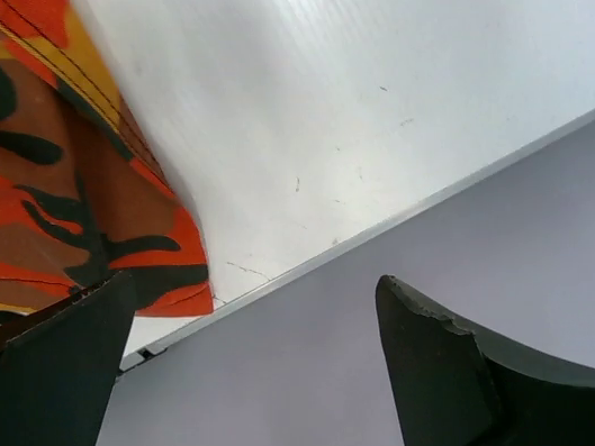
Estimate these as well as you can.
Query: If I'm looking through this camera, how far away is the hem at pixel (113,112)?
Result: Approximately 7.5 inches.
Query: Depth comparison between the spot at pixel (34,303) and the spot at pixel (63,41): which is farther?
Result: The spot at pixel (34,303) lies farther out.
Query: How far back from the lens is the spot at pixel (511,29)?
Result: 8.4 inches from the camera.
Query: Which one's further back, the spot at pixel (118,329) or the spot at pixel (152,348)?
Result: The spot at pixel (152,348) is the more distant one.
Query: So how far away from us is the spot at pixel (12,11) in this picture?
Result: Estimated at 6.2 inches.
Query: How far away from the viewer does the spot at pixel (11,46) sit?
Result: 6.4 inches.
